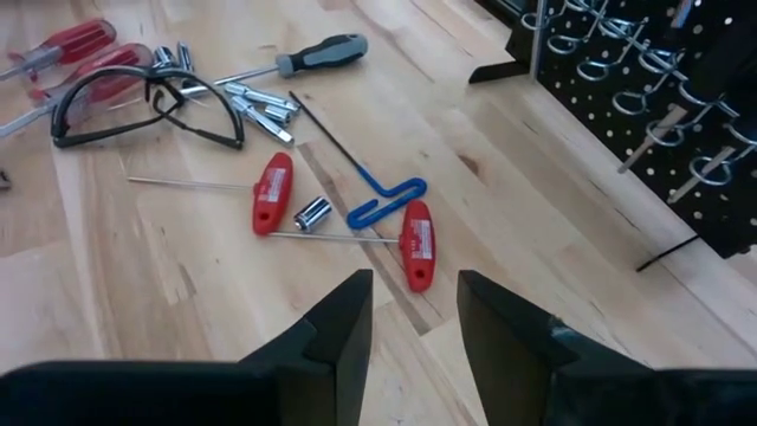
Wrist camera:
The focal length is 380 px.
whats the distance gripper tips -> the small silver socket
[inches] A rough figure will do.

7 inches

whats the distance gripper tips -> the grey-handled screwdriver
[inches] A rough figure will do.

14 inches

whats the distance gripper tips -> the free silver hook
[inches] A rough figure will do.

12 inches

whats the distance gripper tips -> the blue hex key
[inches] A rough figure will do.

8 inches

